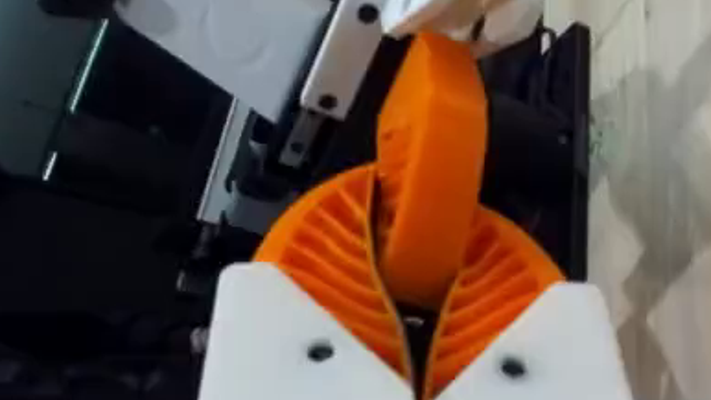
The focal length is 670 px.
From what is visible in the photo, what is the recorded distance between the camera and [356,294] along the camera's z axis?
6.36 inches

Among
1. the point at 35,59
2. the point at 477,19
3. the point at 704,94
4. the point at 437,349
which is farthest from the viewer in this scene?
the point at 35,59

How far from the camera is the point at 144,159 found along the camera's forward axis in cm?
326.1

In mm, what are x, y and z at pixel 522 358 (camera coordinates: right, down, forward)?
(35, 33, 141)

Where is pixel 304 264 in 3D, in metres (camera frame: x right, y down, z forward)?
(-0.012, 0.016, 0.167)

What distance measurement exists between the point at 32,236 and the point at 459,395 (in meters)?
1.289

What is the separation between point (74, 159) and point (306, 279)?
3.310 meters

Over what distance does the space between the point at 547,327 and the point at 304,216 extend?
0.065 metres

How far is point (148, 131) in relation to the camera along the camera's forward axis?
10.776 ft

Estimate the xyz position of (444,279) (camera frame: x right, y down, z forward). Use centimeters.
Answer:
(2.2, 2.0, 16.8)

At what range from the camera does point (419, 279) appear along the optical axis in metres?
0.168

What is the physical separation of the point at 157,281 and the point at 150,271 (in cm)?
2.3

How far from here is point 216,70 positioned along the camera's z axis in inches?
11.58

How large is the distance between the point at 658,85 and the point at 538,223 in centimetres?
11.5

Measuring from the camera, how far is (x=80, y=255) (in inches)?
49.72

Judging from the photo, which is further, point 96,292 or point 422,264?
point 96,292

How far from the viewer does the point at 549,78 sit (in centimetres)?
47.5

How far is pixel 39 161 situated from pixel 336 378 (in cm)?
338.4

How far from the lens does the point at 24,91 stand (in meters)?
3.192

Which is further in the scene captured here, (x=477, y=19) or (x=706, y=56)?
(x=706, y=56)

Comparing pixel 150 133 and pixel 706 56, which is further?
pixel 150 133

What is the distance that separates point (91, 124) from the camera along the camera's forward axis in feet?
10.621

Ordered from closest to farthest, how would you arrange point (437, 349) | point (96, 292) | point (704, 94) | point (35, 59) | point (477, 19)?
point (437, 349) < point (477, 19) < point (704, 94) < point (96, 292) < point (35, 59)
